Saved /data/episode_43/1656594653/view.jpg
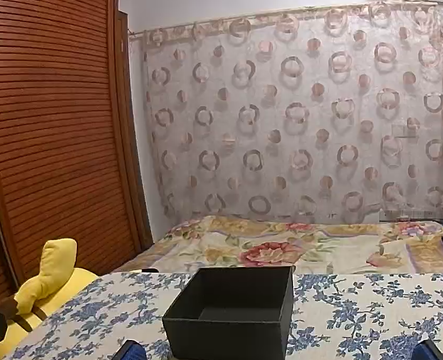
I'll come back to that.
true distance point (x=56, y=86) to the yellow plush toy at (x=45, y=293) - 2.5 ft
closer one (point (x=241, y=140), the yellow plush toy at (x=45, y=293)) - the yellow plush toy at (x=45, y=293)
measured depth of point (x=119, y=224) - 4.7 ft
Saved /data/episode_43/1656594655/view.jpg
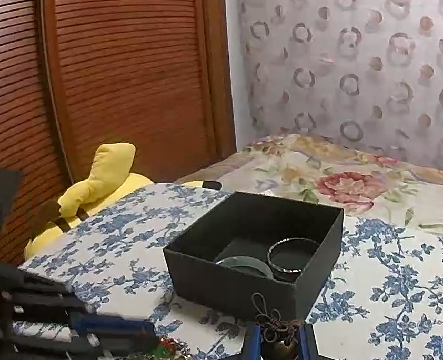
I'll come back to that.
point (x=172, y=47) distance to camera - 4.1 ft
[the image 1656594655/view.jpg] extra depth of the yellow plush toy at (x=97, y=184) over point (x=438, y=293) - 1.6 ft
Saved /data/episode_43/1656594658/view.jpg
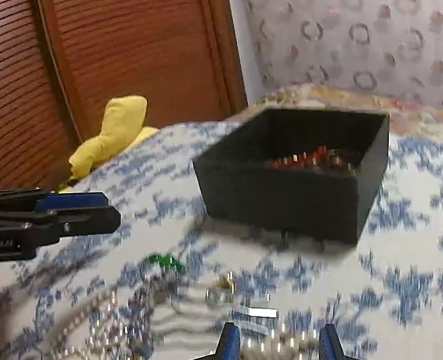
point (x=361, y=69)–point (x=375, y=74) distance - 0.3 ft
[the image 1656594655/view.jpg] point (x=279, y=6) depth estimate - 6.7 ft
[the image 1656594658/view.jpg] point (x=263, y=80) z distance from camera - 7.9 ft
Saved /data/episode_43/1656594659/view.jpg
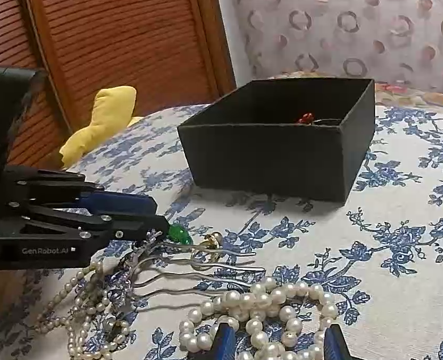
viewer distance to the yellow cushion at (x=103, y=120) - 2.3 ft
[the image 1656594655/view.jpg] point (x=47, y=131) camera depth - 3.0 ft
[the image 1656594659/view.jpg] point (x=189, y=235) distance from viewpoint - 0.7 ft
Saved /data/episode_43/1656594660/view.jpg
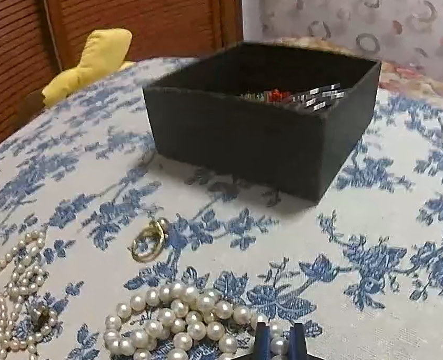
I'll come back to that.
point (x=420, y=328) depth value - 0.4 ft
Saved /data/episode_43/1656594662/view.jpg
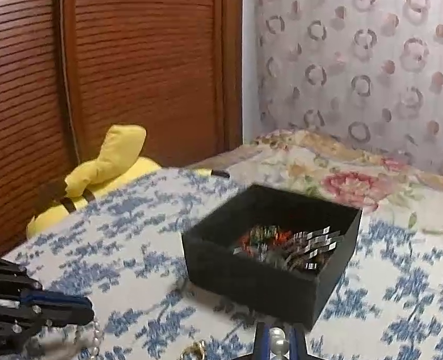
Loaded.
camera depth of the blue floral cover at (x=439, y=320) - 0.7 ft
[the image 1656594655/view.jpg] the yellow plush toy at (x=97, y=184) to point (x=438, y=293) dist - 2.3 ft
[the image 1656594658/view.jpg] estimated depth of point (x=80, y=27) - 2.8 ft
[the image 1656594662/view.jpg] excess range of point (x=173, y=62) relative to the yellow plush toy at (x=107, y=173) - 1.5 ft
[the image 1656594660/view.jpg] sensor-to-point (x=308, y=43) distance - 4.3 ft
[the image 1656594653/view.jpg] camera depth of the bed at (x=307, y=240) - 4.4 ft
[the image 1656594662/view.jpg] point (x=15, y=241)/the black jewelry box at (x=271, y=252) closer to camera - the black jewelry box at (x=271, y=252)
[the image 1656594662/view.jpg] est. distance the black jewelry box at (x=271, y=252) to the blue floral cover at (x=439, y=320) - 0.6 ft
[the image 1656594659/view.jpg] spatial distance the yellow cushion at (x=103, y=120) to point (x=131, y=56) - 1.6 ft
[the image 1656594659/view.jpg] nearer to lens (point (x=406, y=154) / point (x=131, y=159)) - point (x=406, y=154)
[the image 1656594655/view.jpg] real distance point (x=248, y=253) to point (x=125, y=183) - 1.8 ft
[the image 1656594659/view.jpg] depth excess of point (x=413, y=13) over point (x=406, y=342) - 4.7 ft
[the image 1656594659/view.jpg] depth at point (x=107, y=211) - 0.7 ft
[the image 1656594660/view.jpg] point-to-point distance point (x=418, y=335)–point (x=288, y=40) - 4.8 ft
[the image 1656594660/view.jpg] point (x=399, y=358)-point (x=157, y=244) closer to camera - point (x=399, y=358)
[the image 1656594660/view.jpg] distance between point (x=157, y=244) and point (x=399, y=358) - 0.4 ft
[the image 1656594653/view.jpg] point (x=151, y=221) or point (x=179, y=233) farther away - point (x=151, y=221)
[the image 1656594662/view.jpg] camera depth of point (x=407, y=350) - 0.7 ft
